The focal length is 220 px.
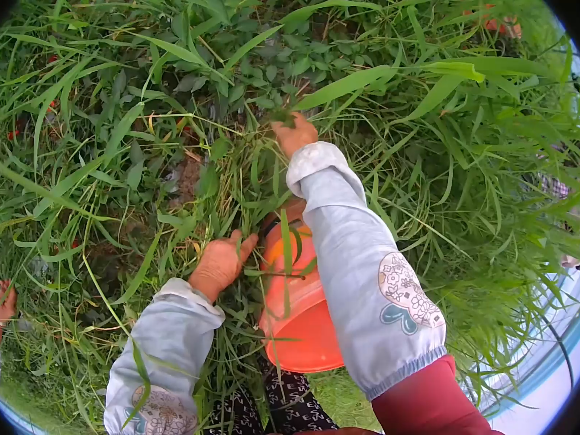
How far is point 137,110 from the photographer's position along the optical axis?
0.17 meters

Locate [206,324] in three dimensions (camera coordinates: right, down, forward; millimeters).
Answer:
(-120, 156, 280)

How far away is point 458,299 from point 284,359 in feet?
1.26

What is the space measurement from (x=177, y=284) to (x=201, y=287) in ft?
0.17

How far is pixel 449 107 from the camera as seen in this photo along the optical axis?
7.79 inches

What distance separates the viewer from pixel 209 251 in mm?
382

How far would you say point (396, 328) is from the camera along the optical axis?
0.15 metres

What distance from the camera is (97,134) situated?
0.23 metres

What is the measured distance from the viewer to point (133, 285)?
0.21m

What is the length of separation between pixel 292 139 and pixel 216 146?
0.12 metres

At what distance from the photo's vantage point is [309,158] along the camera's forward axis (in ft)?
0.93

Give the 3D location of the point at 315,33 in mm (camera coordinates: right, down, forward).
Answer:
(52, -340, 306)

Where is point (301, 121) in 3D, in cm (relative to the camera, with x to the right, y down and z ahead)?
(2.0, -16.0, 34.9)

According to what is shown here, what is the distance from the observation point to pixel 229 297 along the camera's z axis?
43.2cm

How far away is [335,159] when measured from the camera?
0.28 m

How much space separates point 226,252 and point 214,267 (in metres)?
0.04
